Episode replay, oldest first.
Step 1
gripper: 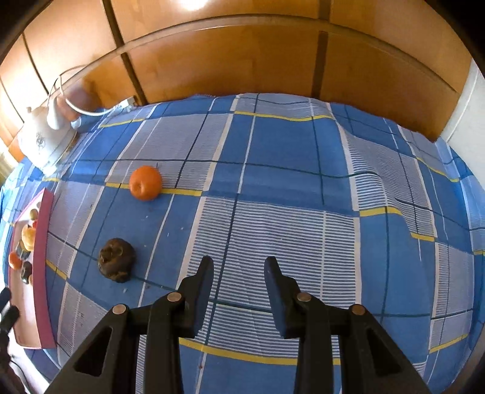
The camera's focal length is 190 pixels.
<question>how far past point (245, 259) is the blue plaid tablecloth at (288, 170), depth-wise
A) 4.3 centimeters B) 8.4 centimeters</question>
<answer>A</answer>
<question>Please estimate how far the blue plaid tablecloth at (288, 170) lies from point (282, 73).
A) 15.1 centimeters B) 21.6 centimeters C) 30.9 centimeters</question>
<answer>B</answer>
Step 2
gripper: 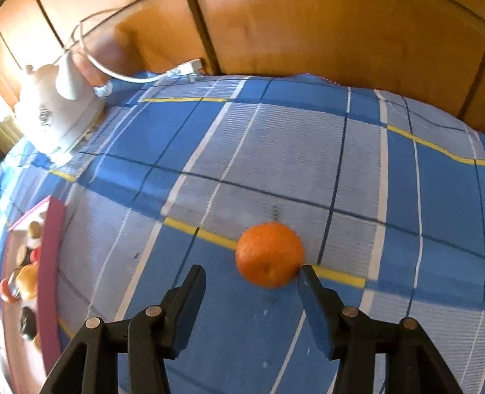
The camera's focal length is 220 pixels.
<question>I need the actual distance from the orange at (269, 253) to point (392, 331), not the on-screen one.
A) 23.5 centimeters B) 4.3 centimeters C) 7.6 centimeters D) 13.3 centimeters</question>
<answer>C</answer>
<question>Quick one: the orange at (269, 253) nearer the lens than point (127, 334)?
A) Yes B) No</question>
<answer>B</answer>
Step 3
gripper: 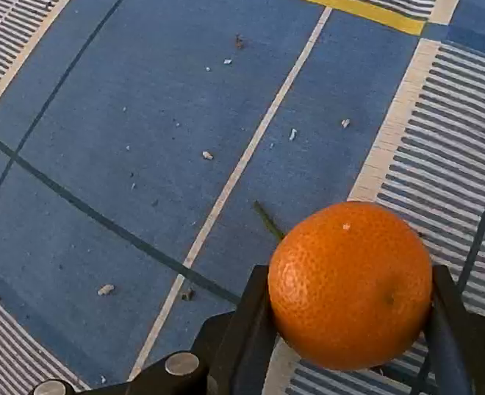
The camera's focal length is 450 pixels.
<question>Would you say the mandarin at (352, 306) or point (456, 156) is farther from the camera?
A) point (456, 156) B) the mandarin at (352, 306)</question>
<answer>A</answer>
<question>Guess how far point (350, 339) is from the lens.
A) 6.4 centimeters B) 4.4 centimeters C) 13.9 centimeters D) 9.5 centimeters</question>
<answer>D</answer>
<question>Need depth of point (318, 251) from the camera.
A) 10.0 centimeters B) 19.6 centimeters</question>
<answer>A</answer>
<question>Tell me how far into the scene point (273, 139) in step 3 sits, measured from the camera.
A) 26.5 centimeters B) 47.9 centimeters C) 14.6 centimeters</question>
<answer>C</answer>
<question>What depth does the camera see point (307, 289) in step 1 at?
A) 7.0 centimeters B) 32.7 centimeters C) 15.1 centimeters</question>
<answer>C</answer>
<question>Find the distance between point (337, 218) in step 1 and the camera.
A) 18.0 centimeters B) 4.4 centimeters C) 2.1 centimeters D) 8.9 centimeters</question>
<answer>A</answer>
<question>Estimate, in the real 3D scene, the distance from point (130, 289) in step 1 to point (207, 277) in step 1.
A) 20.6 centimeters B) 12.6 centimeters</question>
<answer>B</answer>
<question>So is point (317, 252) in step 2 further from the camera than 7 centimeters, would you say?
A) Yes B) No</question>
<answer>A</answer>
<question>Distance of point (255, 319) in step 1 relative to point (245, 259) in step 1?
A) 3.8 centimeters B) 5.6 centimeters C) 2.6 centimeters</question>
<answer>B</answer>
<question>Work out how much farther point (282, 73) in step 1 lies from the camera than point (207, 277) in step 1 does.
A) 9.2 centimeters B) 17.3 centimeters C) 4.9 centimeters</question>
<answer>B</answer>
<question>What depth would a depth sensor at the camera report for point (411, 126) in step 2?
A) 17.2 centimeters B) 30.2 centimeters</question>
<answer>A</answer>
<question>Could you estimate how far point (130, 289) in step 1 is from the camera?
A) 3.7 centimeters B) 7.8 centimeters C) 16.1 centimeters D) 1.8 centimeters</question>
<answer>C</answer>
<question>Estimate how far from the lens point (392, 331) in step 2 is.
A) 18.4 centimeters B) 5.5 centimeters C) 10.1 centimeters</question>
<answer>B</answer>
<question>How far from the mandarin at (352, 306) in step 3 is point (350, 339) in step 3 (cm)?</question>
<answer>0.8 centimeters.</answer>
